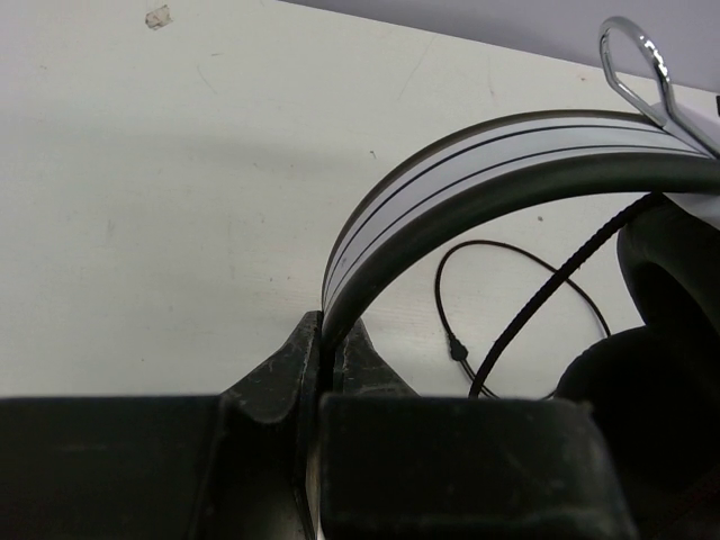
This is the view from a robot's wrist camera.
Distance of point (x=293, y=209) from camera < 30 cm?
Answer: no
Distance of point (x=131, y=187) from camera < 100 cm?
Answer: yes
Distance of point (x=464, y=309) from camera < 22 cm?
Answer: no
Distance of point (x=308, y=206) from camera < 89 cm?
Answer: yes
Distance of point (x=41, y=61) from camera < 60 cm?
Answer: yes
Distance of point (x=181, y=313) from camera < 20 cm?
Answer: no
